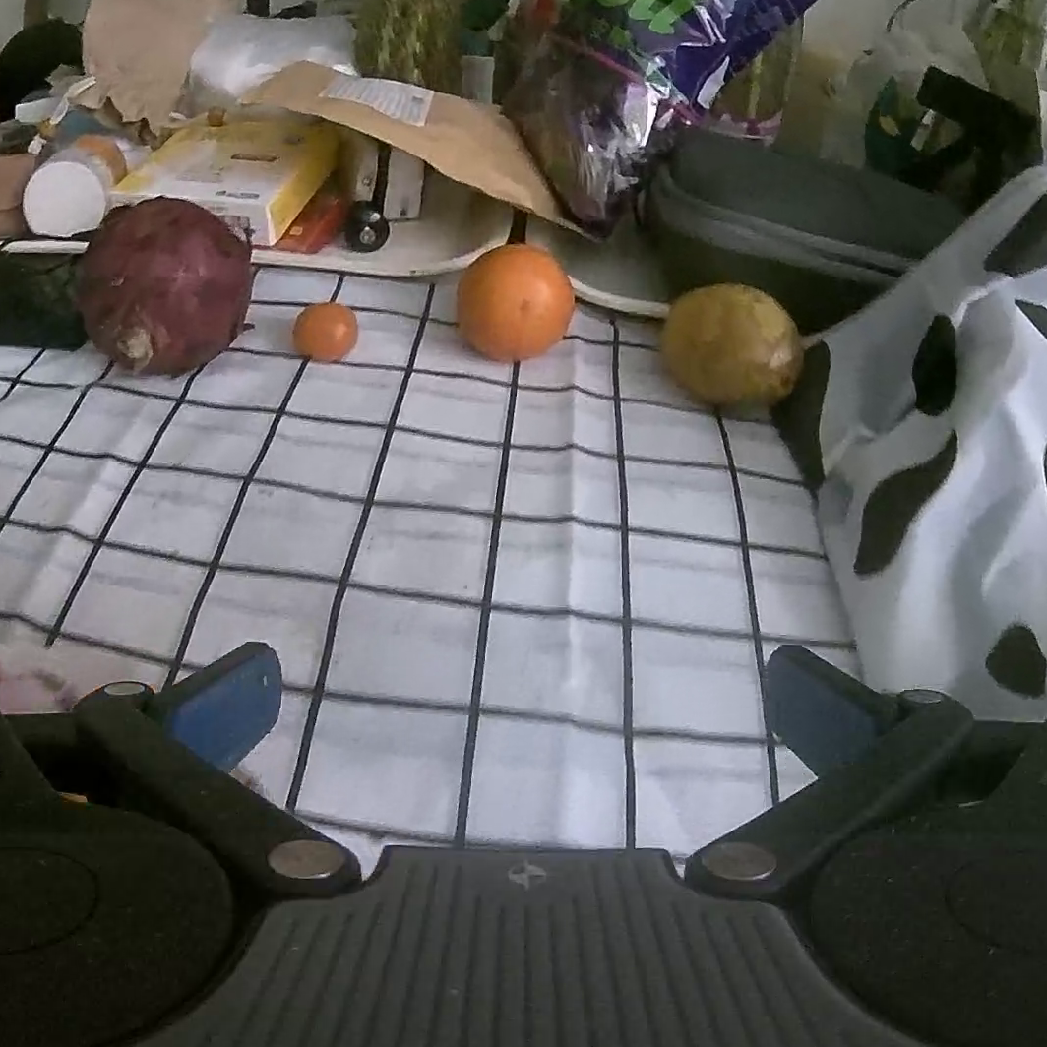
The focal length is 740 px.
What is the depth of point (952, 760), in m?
0.071
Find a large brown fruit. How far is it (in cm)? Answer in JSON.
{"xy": [165, 273], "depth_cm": 25.7}
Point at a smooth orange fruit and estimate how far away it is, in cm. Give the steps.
Pixel: (515, 294)
Edges: (460, 330), (567, 276)
Size in pixels = √((567 − 460)² + (330 − 276)²) = 120 px
True size ≈ 5.2 cm
Distance = focal length × true size / size in pixels = 740 × 5.2 / 120 = 32.1 cm
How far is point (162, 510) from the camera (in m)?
0.245
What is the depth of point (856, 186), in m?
0.356
